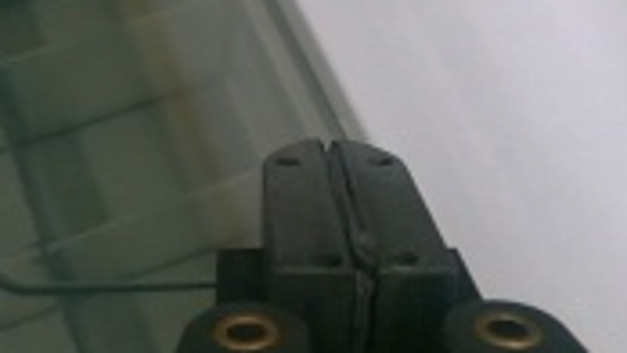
Let me know the depth of point <578, 246>. Report lengths in cm.
=> 23 centimetres.
What's the camera's distance to point <621, 163> in cm?
=> 24 centimetres.
How far is point <153, 214> from me, looking through this camera in cm?
=> 22 centimetres.
Point <466, 145> to point <621, 163>, how far in cm?
=> 5 centimetres.
